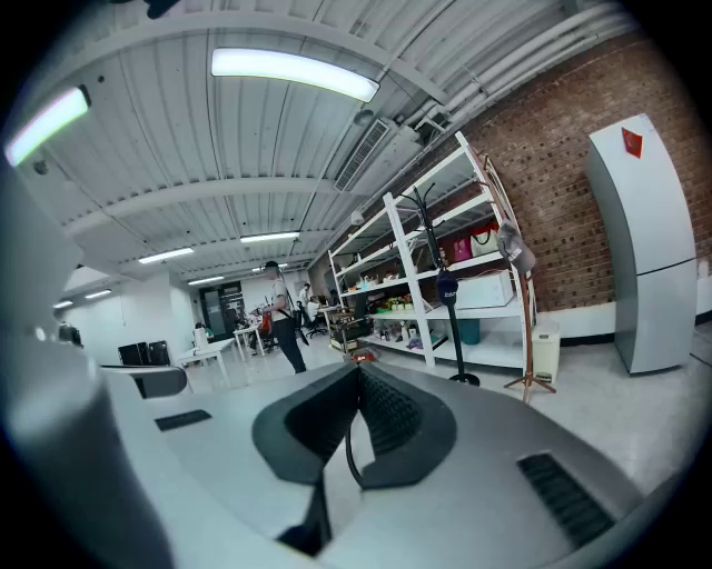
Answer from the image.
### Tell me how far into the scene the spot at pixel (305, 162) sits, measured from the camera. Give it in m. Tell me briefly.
2.07 m, roughly.

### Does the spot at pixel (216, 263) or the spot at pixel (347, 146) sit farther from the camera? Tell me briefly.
The spot at pixel (216, 263) is more distant.

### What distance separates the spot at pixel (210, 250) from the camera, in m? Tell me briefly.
Depth: 3.39 m.

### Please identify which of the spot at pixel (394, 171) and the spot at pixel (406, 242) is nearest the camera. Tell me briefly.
The closer one is the spot at pixel (406, 242).

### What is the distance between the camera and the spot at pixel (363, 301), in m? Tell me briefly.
2.50 m, roughly.

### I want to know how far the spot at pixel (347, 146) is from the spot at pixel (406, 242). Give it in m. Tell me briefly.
1.61 m

